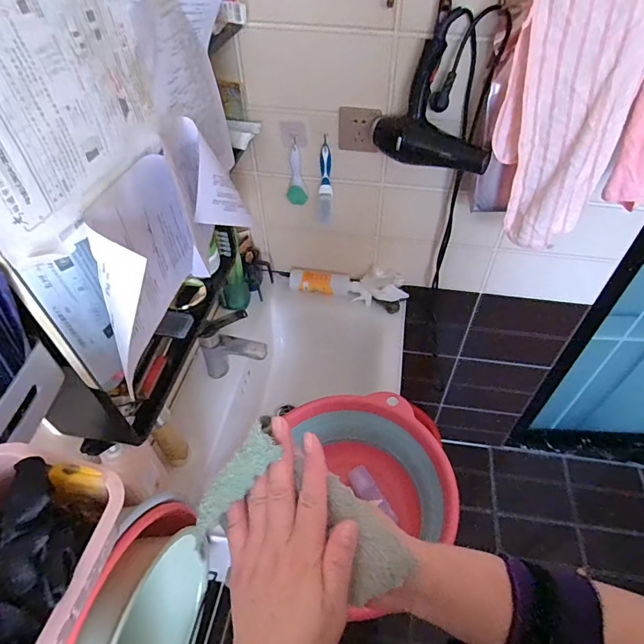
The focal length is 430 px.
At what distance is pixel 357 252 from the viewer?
3.765 feet

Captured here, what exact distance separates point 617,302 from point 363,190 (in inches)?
31.86

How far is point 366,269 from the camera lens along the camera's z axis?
117.9 centimetres

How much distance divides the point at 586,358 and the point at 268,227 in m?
1.137

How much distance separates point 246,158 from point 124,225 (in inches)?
23.07

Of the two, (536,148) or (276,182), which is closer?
(536,148)

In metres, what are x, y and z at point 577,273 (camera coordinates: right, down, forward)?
(0.664, -0.126, 1.068)

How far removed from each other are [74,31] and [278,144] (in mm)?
600

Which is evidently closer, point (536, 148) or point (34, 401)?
point (34, 401)

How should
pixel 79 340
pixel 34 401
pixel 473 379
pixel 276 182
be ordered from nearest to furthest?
pixel 34 401 < pixel 79 340 < pixel 276 182 < pixel 473 379

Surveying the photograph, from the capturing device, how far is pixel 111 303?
17.35 inches

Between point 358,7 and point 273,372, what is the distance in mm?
840

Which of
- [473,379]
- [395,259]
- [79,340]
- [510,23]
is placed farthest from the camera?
[473,379]

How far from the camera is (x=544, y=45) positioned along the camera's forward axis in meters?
0.609

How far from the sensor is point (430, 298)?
1.261 meters

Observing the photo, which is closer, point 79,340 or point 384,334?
point 79,340

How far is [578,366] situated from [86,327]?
4.955ft

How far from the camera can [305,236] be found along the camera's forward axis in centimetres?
111.7

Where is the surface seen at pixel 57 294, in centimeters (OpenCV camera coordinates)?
(-26.6, -2.7, 44.7)

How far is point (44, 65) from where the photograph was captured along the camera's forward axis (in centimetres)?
35.2

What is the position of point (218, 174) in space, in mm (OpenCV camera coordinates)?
(-145, -208, 612)

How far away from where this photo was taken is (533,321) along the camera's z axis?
1.231 m

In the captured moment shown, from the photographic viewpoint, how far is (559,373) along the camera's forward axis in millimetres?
1430
